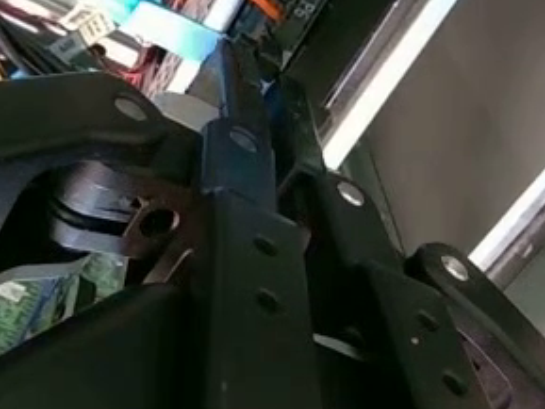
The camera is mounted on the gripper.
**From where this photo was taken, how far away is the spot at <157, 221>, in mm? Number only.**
112

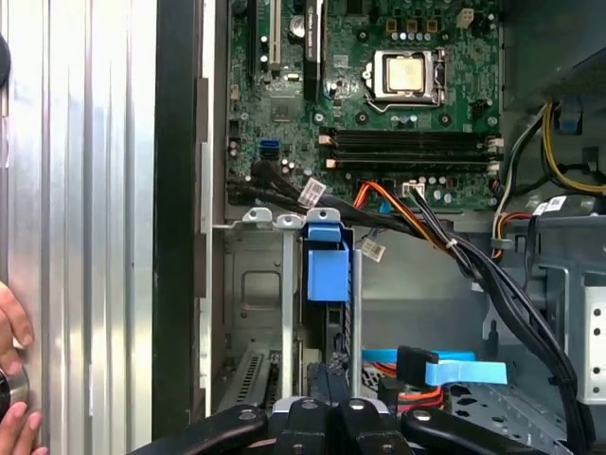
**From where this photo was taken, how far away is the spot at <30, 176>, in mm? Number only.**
349

